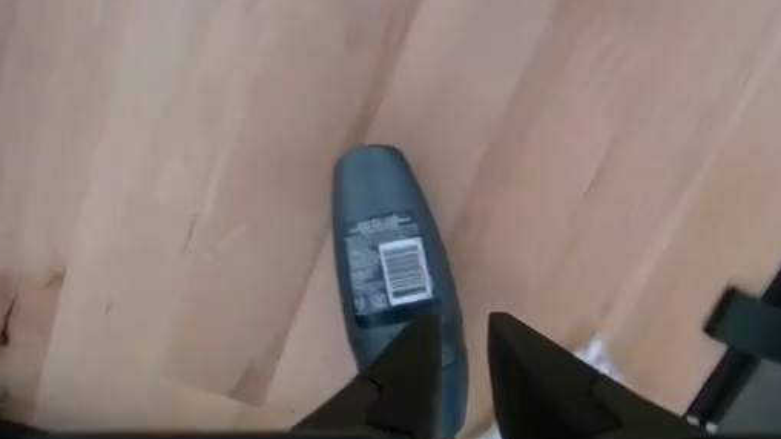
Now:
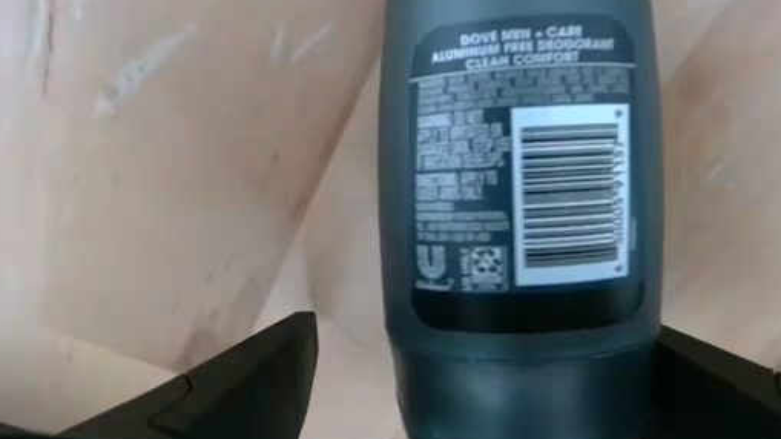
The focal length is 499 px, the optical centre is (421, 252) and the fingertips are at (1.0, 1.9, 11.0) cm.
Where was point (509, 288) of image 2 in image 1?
[388, 307]
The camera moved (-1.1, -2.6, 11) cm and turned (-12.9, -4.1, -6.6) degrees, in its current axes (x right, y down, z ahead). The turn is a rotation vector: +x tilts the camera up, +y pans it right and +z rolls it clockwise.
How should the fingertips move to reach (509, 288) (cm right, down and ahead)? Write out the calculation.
Same point in image 1: (388, 307)
Lens distortion: small
Corrected for the turn = (388, 307) rotated by (12.9, 4.1, 6.6) degrees = (424, 192)
Disparity in y = 192 - 288 = -96 px
Pixels from centre = 192 - 252 = -60 px
Depth = (focal length * move down - pixels from centre * move ahead) / disparity = (499 * (-2.6) - (-60) * 11) / (-96) = (-1297.4 - (-660)) / (-96) = -637.4 / (-96) = 6.6 cm
Right of the camera = (x - centre x) * depth / focal length = (509 - 421) * 6.6 / 499 = 1.2 cm
Down from the camera = (y - centre y) * depth / focal length = (288 - 252) * 6.6 / 499 = 0.5 cm
Offset = (right, down, depth) - fingertips = (1.2, 0.5, 6.6) - (1.0, 1.9, 11.0) = (0.2, -1.4, -4.4) cm
Between the fingers? no
